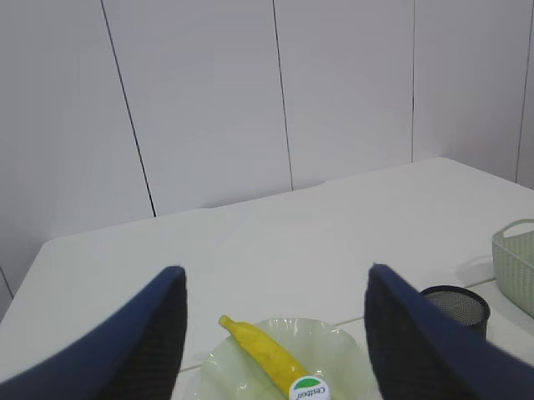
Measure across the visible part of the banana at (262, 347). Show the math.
Real size ≈ 3.4 cm
Opposite edges: (253, 357), (272, 339)
Apparent size = √((272 − 253)² + (357 − 339)²) = 26 px
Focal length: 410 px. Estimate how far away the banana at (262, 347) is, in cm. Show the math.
Depth = focal length × real size / apparent size = 410 × 3.4 / 26 = 53.6 cm
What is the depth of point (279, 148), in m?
1.14
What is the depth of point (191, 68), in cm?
100.5
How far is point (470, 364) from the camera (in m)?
0.07
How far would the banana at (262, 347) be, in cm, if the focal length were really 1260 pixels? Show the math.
Depth = focal length × real size / apparent size = 1260 × 3.4 / 26 = 164.8 cm
